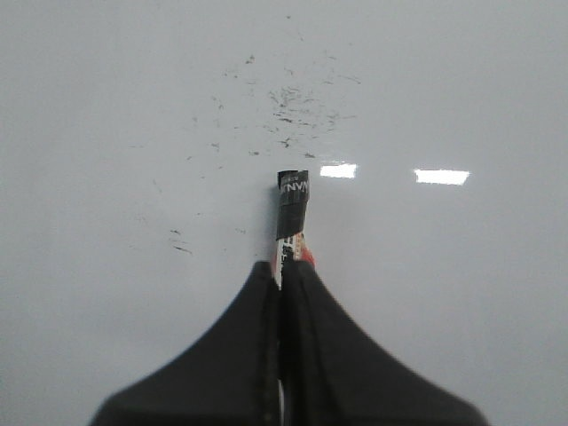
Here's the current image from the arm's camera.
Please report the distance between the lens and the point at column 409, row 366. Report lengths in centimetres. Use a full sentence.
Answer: The camera sees the point at column 409, row 366 at a depth of 31.7 centimetres.
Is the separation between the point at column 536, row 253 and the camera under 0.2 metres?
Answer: no
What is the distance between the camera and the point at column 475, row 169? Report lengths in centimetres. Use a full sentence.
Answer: Measured from the camera, the point at column 475, row 169 is 31.7 centimetres away.
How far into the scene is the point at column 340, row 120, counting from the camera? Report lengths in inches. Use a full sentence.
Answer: The point at column 340, row 120 is at a depth of 12.5 inches.
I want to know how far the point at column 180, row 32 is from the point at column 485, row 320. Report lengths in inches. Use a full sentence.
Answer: As the crow flies, the point at column 180, row 32 to the point at column 485, row 320 is 12.0 inches.
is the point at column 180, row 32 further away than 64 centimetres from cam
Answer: no
